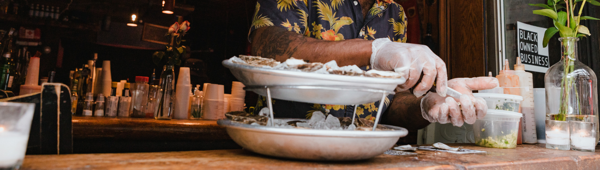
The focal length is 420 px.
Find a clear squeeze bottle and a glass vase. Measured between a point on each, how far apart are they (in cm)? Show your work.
Clear squeeze bottle: at (527, 103), depth ≈ 108.3 cm
Glass vase: at (166, 95), depth ≈ 172.1 cm
Offset in the image plane ≈ 114.5 cm
Depth offset = 172.1 − 108.3 = 63.8 cm
Total distance = √(offset in the image plane² + depth offset²) = √(114.5² + 63.8²) = 131.1 cm
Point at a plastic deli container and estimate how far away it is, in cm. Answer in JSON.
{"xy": [501, 101], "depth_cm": 95.9}
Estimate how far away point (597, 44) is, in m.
1.525
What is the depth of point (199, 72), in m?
2.455
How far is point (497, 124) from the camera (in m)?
0.927
